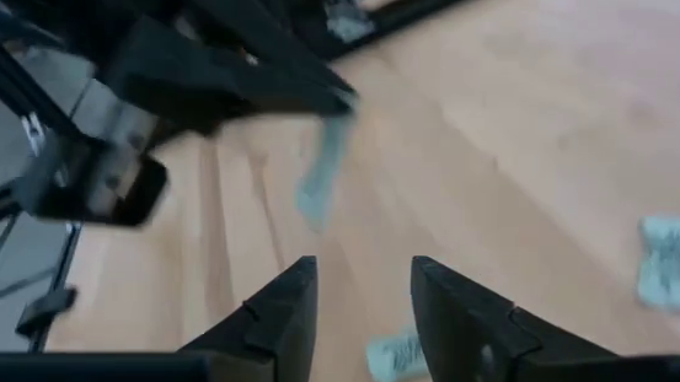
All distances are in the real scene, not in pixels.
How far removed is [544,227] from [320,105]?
20.0 cm

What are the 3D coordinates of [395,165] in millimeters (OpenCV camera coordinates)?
(48, -23, 357)

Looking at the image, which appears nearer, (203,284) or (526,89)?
(203,284)

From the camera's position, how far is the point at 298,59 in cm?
13.0

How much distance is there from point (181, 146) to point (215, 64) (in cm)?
41.5

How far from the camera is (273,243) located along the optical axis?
1.095 feet

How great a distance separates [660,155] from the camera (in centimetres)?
27.7

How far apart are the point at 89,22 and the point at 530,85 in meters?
0.356

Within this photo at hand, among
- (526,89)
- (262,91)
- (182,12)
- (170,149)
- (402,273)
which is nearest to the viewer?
(262,91)

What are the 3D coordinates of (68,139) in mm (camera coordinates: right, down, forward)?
(-109, -21, 156)

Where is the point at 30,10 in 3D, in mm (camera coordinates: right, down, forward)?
(-131, -76, 165)

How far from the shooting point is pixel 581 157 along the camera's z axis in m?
0.297

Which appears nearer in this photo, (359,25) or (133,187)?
(133,187)

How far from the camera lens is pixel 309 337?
0.285 ft

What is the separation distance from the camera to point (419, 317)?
98 mm

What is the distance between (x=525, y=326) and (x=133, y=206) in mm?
173

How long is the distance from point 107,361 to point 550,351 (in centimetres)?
5.8

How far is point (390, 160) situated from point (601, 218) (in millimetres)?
168

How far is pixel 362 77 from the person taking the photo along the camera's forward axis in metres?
0.492

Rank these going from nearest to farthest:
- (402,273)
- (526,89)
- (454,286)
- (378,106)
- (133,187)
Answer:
(454,286) < (133,187) < (402,273) < (526,89) < (378,106)

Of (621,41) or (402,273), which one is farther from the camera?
(621,41)

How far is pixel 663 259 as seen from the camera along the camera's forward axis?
224 millimetres

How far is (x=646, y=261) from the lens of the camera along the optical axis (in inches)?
8.98
